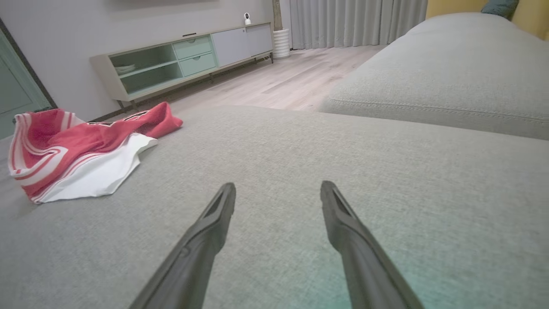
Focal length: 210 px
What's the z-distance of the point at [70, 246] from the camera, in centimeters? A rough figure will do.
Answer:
17 centimeters.
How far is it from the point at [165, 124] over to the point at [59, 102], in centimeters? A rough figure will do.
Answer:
205 centimeters.
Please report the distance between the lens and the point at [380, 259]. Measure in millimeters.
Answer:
65 millimeters.
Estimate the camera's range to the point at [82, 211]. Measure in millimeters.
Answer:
207 millimeters.
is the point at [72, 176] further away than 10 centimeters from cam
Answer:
Yes.
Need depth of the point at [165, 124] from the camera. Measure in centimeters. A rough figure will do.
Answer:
34 centimeters.
